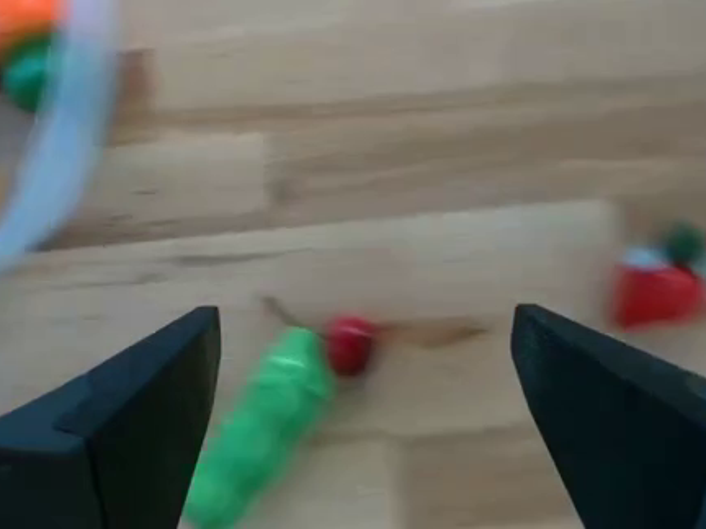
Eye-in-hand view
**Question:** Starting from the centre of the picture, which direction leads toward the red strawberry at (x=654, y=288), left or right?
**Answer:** right

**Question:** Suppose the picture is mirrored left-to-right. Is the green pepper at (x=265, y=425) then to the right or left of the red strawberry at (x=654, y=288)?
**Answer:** right

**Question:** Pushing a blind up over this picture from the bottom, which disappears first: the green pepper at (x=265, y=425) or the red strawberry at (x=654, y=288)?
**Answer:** the green pepper

